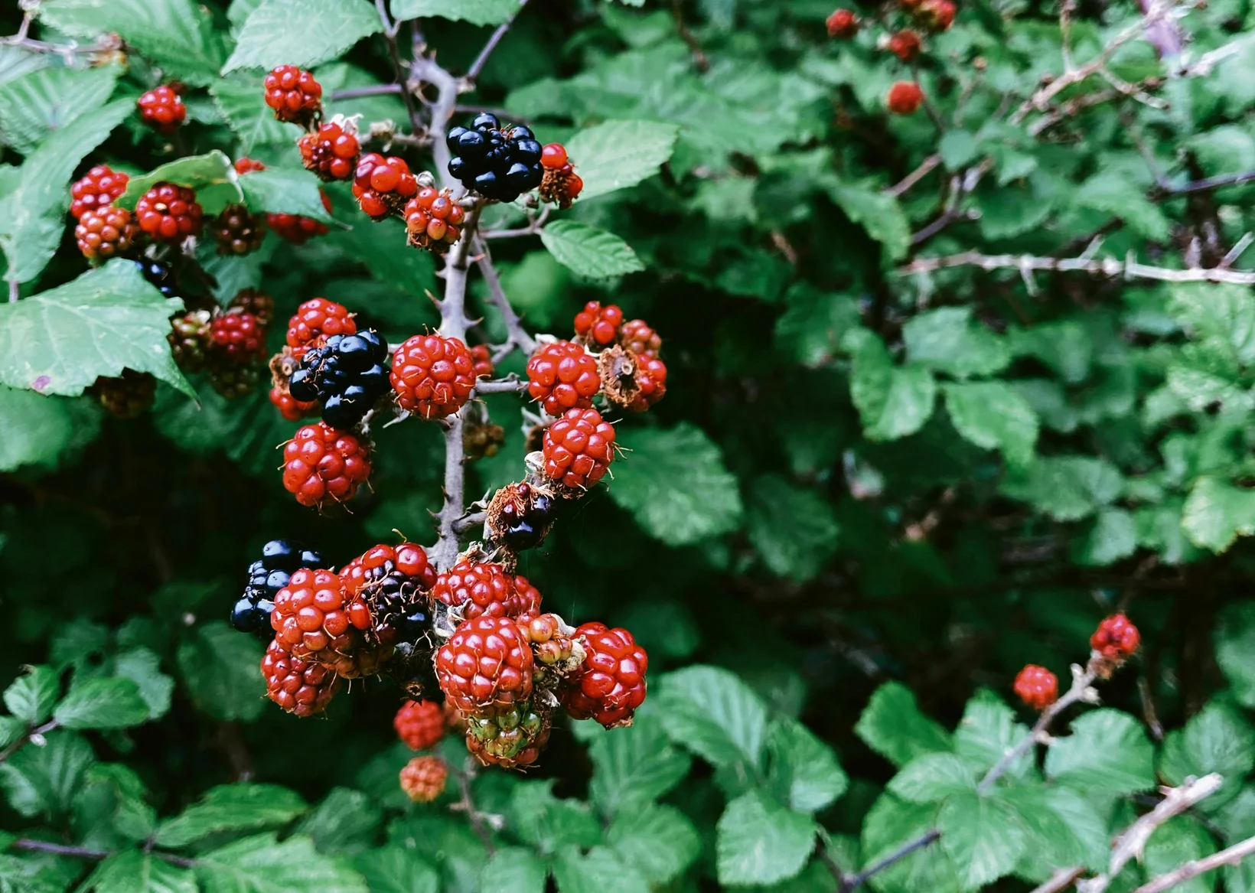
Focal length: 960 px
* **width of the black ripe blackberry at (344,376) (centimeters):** 1.8
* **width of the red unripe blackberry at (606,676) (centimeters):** 1.6
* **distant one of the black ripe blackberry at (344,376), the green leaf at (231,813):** green leaf
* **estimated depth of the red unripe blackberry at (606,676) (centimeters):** 15.5
